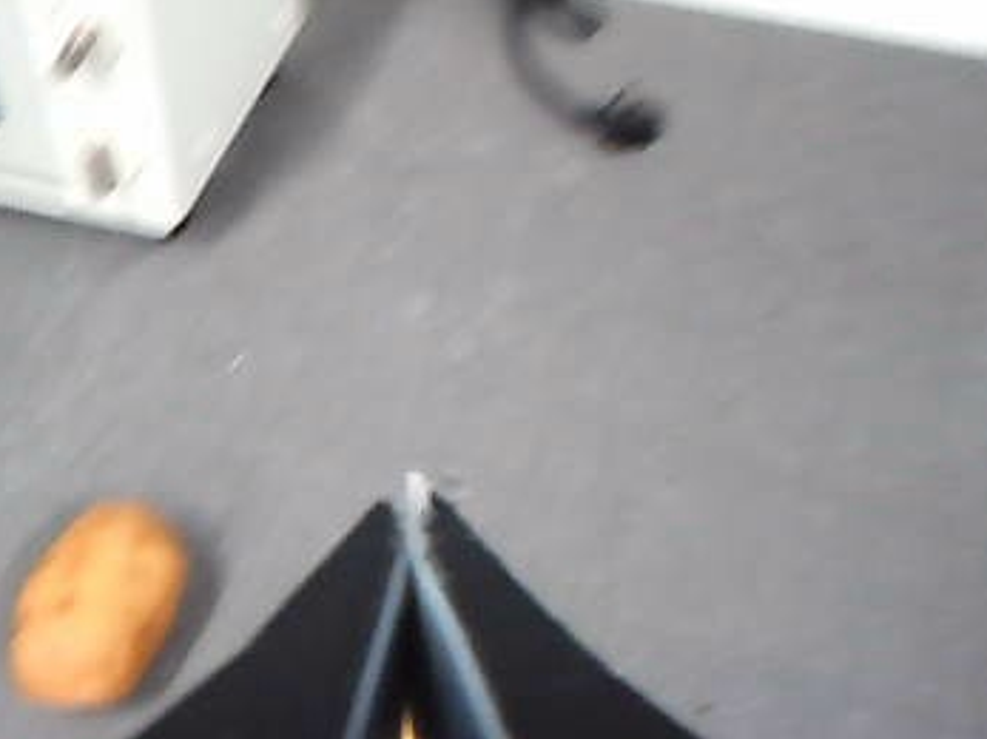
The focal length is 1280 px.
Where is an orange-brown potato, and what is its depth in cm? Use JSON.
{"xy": [98, 601], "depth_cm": 52.1}
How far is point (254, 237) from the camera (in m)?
0.747
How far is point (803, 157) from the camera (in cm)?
80.7
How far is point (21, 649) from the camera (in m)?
0.517
